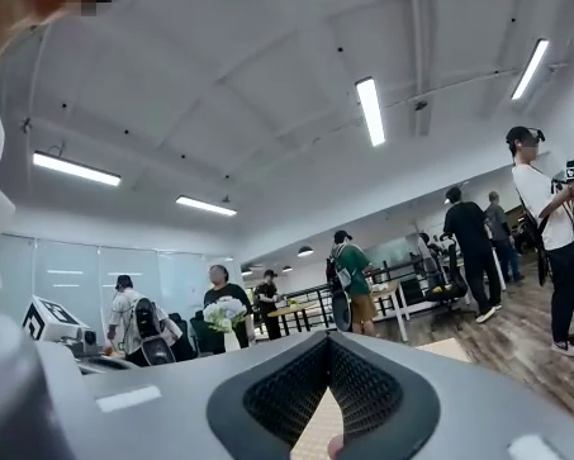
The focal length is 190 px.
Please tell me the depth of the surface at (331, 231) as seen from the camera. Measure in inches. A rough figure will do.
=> 162
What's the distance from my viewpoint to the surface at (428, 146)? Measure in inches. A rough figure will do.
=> 118
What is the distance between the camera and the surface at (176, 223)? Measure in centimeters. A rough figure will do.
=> 422
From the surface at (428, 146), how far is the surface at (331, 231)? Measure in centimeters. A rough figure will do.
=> 276
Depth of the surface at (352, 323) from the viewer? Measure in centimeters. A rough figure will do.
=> 207
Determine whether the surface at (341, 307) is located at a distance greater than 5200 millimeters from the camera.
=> Nope.
